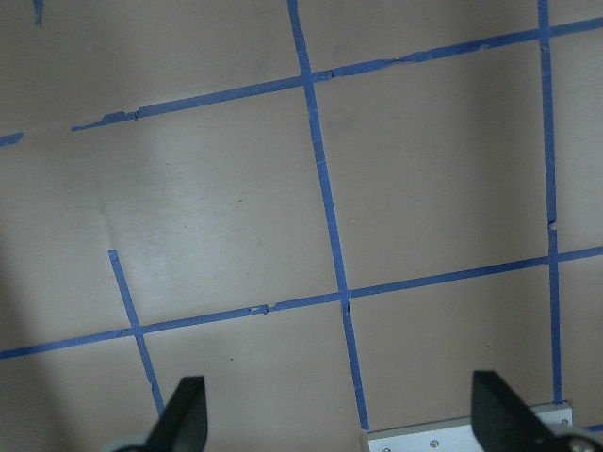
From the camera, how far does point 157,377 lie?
0.53m

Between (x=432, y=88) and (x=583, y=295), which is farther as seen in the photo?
(x=583, y=295)

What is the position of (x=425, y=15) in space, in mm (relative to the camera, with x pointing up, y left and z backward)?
(206, -119, -427)

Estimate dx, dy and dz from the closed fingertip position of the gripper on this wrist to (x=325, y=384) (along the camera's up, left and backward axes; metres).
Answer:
(-0.136, -0.015, -0.375)

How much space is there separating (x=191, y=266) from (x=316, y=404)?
0.23 metres

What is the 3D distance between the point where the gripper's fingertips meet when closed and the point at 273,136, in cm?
33.7

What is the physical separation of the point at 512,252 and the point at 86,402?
0.54 m

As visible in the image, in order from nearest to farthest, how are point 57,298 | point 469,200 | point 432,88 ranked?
point 432,88
point 469,200
point 57,298

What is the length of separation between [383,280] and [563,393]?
10.75 inches

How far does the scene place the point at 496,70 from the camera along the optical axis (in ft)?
1.44

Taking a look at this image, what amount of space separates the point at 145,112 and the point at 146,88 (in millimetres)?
23

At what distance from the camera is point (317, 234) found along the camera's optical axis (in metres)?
0.48

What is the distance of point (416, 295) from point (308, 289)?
125 millimetres

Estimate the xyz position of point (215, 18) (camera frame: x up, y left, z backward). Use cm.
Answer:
(20.3, 8.6, -42.8)

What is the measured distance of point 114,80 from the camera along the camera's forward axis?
444 millimetres

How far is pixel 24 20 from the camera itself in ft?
1.41

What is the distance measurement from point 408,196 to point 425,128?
0.239 ft

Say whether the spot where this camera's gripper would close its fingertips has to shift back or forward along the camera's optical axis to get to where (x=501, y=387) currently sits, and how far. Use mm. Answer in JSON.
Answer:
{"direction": "back", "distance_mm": 30}

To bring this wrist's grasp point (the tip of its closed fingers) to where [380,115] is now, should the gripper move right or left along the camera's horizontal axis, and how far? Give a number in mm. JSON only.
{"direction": "right", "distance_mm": 67}

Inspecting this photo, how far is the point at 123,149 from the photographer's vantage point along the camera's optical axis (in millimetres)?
462

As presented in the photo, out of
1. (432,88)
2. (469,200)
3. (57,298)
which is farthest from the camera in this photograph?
(57,298)

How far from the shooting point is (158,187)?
472 mm

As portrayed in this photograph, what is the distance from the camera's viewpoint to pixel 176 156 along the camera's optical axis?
1.521 feet

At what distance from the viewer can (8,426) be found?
0.55 meters

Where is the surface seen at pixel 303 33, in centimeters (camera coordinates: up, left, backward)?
(19.0, 0.0, -43.2)

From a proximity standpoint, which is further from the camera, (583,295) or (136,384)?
(136,384)
